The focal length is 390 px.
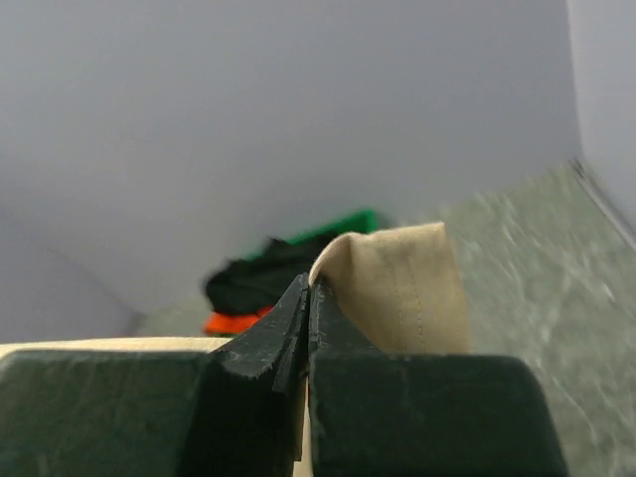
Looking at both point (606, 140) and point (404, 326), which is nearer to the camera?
point (404, 326)

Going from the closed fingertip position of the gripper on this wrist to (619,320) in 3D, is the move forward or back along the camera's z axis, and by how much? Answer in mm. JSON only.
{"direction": "forward", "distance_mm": 368}

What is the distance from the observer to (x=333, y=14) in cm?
60.5

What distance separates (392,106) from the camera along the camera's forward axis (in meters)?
0.70

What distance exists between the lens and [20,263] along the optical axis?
35.12 inches

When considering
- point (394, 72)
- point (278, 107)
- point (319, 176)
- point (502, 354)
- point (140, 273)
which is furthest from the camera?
point (140, 273)

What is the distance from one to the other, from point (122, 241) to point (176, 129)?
1.194 ft

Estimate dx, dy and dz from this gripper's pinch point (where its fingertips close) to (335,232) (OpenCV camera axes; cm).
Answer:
(2.5, -2.9, 71.8)

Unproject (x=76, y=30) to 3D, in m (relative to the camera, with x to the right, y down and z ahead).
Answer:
(-0.410, -0.338, 0.632)

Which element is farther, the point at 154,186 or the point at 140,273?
the point at 140,273

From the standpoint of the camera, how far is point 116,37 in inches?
25.07

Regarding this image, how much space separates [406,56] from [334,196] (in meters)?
0.31

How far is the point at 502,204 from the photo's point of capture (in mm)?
760

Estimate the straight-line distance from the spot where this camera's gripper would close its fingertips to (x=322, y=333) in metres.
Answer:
0.06

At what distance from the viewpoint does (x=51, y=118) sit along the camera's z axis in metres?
0.74

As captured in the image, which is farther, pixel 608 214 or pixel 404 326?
pixel 608 214

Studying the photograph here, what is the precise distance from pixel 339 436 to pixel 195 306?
41.67 inches

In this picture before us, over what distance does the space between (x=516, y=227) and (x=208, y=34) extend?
0.63 m

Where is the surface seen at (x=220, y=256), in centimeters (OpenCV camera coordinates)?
(-26.4, 5.0, 97.0)

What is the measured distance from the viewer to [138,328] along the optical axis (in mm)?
1081

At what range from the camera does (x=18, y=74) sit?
2.240 feet

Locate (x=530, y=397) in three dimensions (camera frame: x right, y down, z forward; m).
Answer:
(0.016, 0.013, 0.031)

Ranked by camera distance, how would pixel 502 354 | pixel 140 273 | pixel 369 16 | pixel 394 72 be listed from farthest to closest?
pixel 140 273 → pixel 394 72 → pixel 369 16 → pixel 502 354

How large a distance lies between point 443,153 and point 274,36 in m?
0.38

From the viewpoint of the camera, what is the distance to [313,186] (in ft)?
2.69

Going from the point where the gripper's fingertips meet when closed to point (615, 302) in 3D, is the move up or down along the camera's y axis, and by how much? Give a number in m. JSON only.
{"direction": "down", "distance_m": 0.073}
